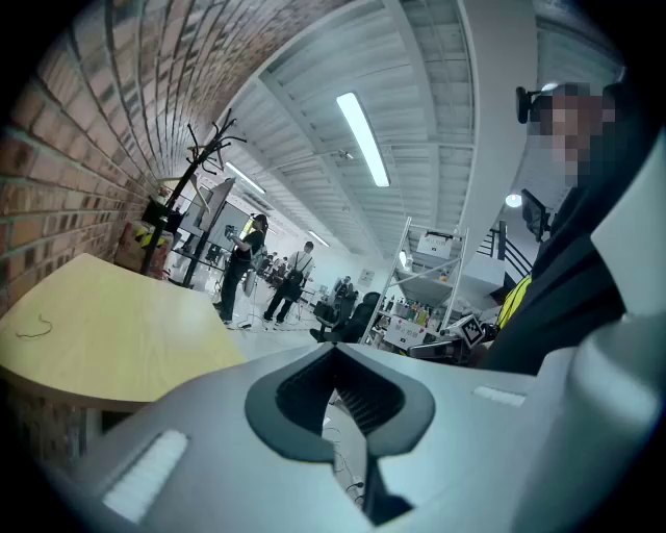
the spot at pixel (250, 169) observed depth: 11.4 feet
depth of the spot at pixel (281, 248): 17.0 feet
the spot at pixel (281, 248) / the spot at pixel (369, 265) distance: 9.8 feet
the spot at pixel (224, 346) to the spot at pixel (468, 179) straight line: 9.2 feet
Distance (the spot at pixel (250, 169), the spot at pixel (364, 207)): 10.3 feet
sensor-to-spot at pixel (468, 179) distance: 5.1 feet
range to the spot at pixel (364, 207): 10.8 feet
